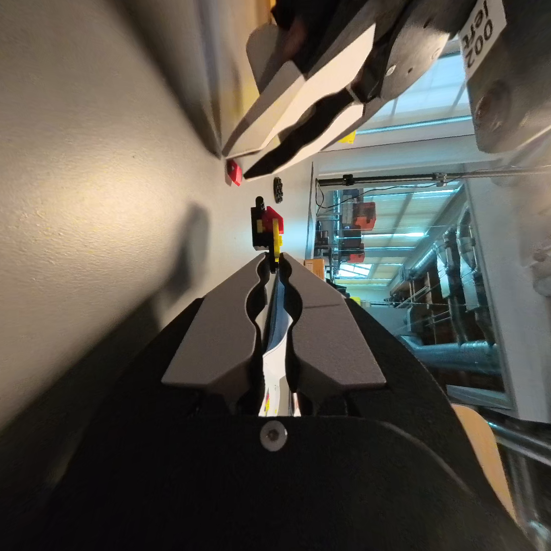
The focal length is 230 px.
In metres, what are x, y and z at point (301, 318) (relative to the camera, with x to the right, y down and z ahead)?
(0.010, 0.016, 0.086)

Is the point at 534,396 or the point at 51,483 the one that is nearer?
the point at 51,483

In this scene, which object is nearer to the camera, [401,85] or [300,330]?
[300,330]

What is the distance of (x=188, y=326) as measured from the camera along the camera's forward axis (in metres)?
0.083

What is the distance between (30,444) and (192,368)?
44mm

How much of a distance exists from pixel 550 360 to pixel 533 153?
6.798ft

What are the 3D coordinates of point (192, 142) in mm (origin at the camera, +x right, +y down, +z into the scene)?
(-45, -72, 126)

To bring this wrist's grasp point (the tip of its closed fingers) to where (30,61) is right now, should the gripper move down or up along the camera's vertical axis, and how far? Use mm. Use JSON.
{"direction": "up", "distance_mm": 42}

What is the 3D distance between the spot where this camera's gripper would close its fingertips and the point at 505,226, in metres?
3.707

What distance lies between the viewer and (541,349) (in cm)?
222.1

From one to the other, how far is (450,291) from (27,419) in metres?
5.035

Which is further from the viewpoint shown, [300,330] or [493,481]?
[493,481]

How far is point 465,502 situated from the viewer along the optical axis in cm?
4.2

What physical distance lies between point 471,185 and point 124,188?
3.985 m

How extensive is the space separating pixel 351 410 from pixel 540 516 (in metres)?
4.153

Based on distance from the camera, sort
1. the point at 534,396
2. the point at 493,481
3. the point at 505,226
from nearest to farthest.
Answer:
the point at 493,481 → the point at 534,396 → the point at 505,226

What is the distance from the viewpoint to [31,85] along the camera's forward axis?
0.197 ft

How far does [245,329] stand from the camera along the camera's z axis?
82 millimetres

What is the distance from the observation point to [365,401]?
2.38 inches

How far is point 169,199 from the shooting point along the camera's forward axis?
0.110 meters

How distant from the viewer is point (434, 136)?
3.043 metres

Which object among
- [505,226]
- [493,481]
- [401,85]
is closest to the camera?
[401,85]

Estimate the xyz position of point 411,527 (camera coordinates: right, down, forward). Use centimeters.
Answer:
(2.3, 4.2, 3.9)

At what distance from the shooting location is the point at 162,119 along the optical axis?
10.5cm

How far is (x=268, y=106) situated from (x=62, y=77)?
94 mm

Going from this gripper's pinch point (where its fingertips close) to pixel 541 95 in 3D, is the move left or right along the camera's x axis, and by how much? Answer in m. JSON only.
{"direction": "right", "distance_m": 0.121}

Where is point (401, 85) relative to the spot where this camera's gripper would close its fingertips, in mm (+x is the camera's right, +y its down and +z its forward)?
(89, -121, 10)
